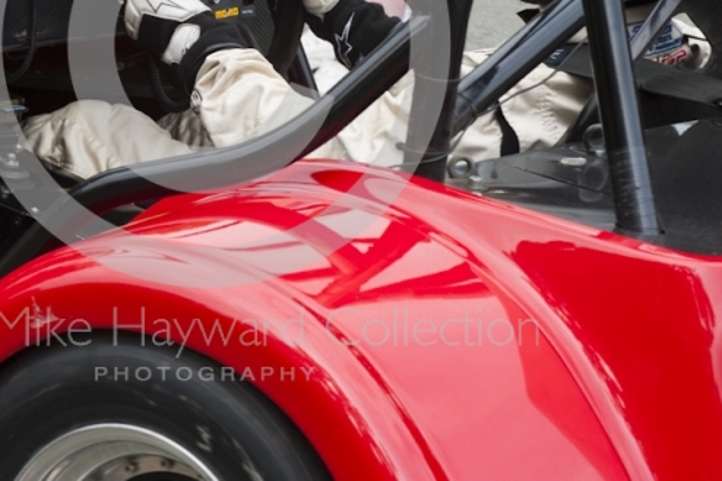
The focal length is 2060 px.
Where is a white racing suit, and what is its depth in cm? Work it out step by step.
Position in the image: (269, 103)
Opposite edges: (28, 129), (589, 94)
Apparent size = √((589 − 28)² + (129 − 94)²) = 562 px
Physical size ≈ 64.6 cm
Distance = focal length × physical size / apparent size = 2060 × 64.6 / 562 = 236.8 cm
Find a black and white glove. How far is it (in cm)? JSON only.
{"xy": [332, 3], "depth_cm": 248.6}
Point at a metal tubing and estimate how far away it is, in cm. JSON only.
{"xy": [605, 13], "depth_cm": 185.3}
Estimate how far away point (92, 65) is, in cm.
254.6
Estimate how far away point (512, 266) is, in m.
1.862
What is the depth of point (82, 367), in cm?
185.9
